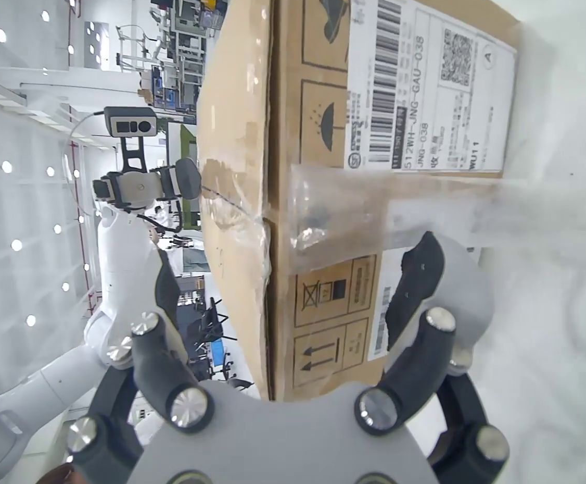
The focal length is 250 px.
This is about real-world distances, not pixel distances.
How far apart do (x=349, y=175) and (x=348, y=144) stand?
1.4 centimetres

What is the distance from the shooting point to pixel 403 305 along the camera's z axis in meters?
0.091

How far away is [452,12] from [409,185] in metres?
0.092

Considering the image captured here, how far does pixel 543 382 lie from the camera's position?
14.6cm

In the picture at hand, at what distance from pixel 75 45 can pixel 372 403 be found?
299.45 inches

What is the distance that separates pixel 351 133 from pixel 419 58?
52 mm

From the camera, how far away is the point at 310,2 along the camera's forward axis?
84 mm

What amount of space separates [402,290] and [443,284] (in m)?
0.018

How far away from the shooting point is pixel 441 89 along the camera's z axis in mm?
118

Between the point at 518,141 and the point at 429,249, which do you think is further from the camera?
the point at 518,141

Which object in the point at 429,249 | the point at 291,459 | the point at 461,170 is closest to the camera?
the point at 291,459

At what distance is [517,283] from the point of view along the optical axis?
6.23 inches

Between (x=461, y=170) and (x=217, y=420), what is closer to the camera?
(x=217, y=420)

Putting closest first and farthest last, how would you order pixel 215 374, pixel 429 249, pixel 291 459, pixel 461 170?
pixel 291 459, pixel 429 249, pixel 461 170, pixel 215 374

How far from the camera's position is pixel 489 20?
0.395 ft

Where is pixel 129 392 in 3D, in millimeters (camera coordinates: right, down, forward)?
(-51, 46, 74)

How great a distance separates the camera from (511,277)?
16.1 centimetres

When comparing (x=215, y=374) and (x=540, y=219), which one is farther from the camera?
(x=215, y=374)

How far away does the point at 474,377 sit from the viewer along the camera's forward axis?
19.0 cm

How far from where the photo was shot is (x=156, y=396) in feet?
0.202

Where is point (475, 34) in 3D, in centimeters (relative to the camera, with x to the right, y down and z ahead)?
(9.7, -11.0, 11.8)

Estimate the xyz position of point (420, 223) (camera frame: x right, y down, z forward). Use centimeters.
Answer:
(5.8, -0.8, 11.3)

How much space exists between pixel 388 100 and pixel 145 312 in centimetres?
12.9
